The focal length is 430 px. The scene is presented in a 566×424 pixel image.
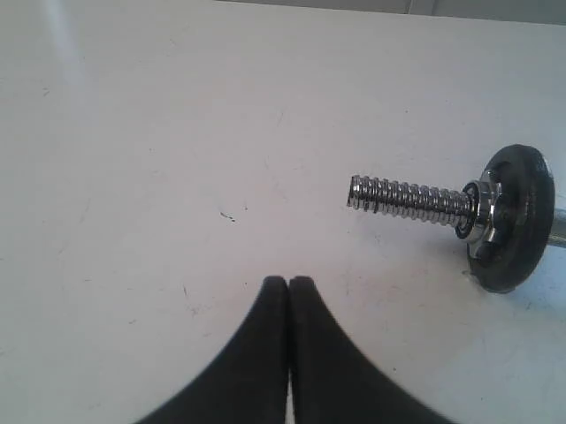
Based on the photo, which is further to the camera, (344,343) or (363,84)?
(363,84)

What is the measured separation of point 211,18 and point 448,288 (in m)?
0.444

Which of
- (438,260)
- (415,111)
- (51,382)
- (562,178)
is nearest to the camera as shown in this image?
(51,382)

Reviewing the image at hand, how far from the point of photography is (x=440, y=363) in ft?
0.764

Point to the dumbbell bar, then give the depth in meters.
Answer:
(411, 200), 0.248 meters

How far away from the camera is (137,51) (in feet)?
1.539

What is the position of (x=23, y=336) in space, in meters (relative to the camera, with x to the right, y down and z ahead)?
(-0.127, 0.071, 0.217)

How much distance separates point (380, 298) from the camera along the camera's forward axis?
0.852 ft

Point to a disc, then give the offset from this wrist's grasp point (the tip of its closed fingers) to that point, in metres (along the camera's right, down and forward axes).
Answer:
(517, 216), offset (0.118, -0.019, 0.104)

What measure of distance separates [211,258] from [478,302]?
16.5 cm

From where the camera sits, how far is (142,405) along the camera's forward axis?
0.199 metres

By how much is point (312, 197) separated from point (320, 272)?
6.9 centimetres

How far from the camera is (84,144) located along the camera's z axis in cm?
33.9

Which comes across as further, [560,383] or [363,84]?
[363,84]

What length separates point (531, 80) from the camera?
1.683 feet

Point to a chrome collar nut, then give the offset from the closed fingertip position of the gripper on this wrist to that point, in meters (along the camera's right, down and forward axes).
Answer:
(482, 219), offset (0.108, -0.017, 0.119)

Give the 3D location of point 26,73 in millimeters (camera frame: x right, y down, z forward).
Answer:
(-237, -110, 409)

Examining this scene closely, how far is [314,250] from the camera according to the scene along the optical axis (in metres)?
0.283

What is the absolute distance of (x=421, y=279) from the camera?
0.901ft

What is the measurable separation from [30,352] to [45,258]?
0.059 metres
